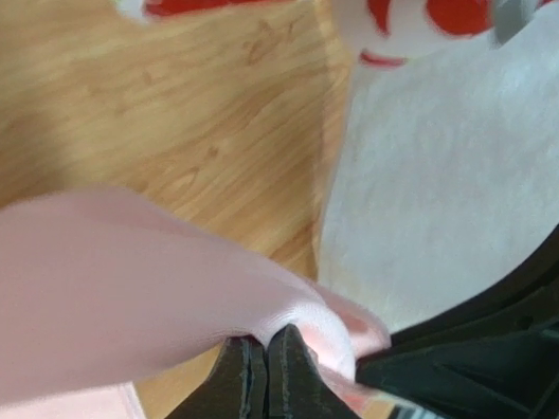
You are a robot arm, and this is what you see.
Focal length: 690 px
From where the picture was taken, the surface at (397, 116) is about 63 cm away.
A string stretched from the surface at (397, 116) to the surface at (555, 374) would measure 36 cm.
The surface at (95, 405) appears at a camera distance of 43 cm.
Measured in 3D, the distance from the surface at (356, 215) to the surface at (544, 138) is 17 cm.
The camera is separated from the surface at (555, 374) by 30 cm.
